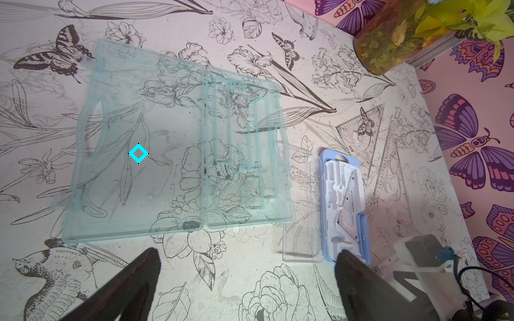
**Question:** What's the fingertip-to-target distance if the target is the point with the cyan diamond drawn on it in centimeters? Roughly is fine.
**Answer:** Something like 22cm.

